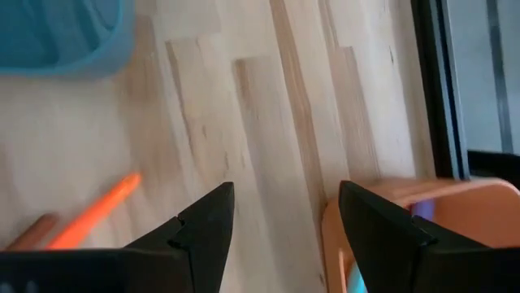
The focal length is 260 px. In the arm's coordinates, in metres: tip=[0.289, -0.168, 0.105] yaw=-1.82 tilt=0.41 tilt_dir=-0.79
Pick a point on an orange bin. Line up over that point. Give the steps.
Orange bin: at (468, 213)
Going straight down, the gripper lands at: (247, 166)
Gap right in the picture: about 0.189 m
Gap up in the picture: about -0.042 m
Picture right, in the arm's axes = (cos(yaw), sin(yaw)) = (cos(-1.82), sin(-1.82)) = (-0.247, -0.969)
Picture up, in the arm's axes = (-sin(yaw), cos(yaw)) = (0.969, -0.247)
Move = gap right * picture right + gap up * picture up = 0.189 * (-0.247, -0.969) + (-0.042) * (0.969, -0.247) = (-0.087, -0.173) m
Goal = tip + move = (0.289, -0.168) + (-0.087, -0.173) = (0.202, -0.341) m
Distance to move = sqrt((-0.087)^2 + (-0.173)^2) = 0.194 m
Lined up before the move (within 0.02 m)? 0.194 >= 0.02, so no
